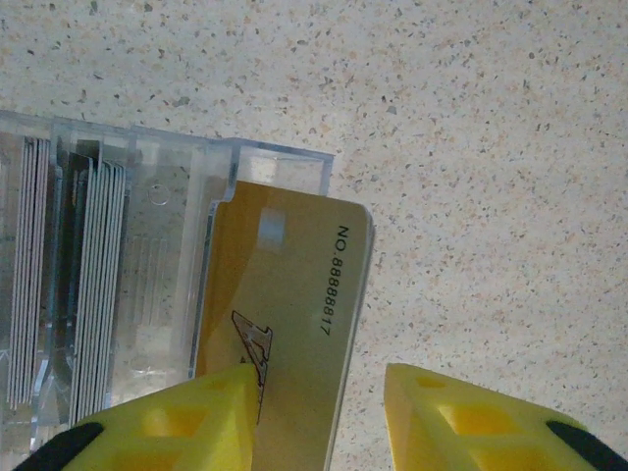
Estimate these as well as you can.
Operator: Camera-to-point [79, 120] range? (in inches)
Robot: The z-distance from the camera to point [79, 120] is 6.2 inches.
Operator: Camera-to-point [543, 337] range? (in inches)
Robot: The z-distance from the camera to point [543, 337] is 10.0 inches.
Operator: Camera-to-point [76, 202] range? (in inches)
Robot: The z-distance from the camera to point [76, 202] is 6.3 inches.
Operator: Camera-to-point [282, 100] range? (in inches)
Robot: The z-distance from the camera to point [282, 100] is 7.1 inches.
Operator: Camera-to-point [134, 198] range? (in inches)
Robot: The z-distance from the camera to point [134, 198] is 6.7 inches.
Operator: Camera-to-point [425, 327] range? (in inches)
Robot: The z-distance from the camera to point [425, 327] is 8.9 inches.
Operator: What depth would a depth sensor at the camera report for point [310, 76]? (in inches)
Robot: In this image, the depth of point [310, 76] is roughly 7.1 inches.
Operator: How far do you reckon point [543, 337] is from point [79, 120]? (in inches)
Robot: The segment joining point [543, 337] and point [79, 120] has a length of 11.5 inches.
